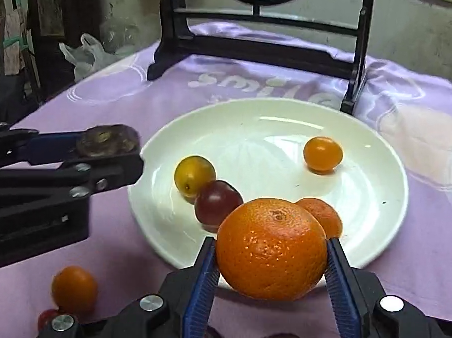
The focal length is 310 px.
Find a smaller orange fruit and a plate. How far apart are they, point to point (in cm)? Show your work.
Smaller orange fruit: at (322, 153), depth ≈ 29.7 cm
Plate: at (252, 140), depth ≈ 34.7 cm
Difference across the image ≈ 7.3 cm
Depth difference = 34.7 − 29.7 = 5.0 cm
Straight-line distance = √(difference across the image² + depth difference²) = √(7.3² + 5.0²) = 8.8 cm
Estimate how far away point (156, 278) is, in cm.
21.7
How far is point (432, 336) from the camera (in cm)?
6.3
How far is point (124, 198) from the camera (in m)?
0.279
